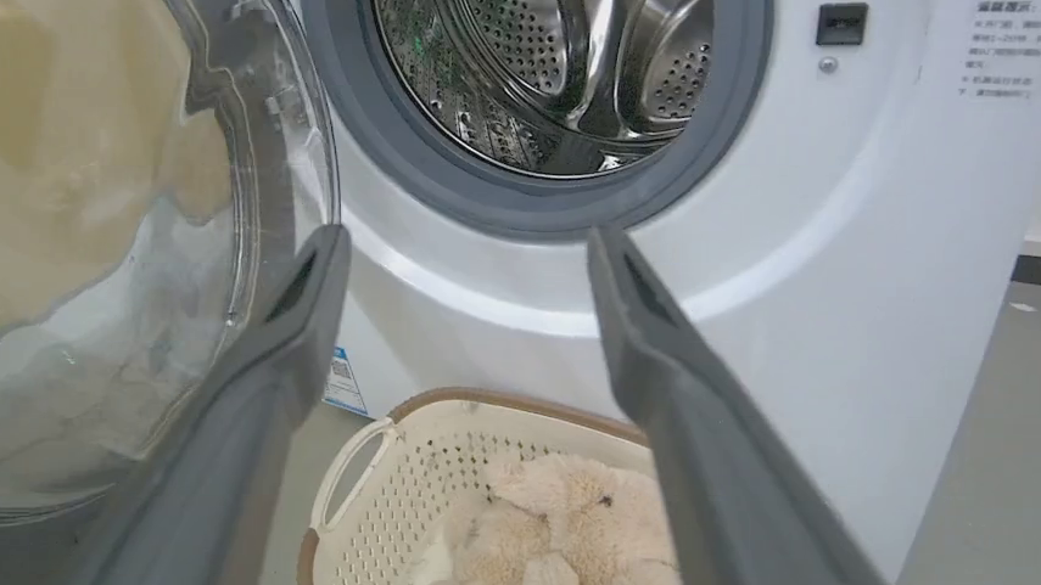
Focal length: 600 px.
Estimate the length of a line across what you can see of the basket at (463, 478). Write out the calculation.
Real size ≈ 25.9 cm
Opposite edges: (297, 583), (573, 410)
Size in pixels = sqrt((573 - 297)^2 + (583 - 410)^2) = 326 px
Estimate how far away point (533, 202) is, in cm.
48.3
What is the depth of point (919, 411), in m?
0.37
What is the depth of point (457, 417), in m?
0.57
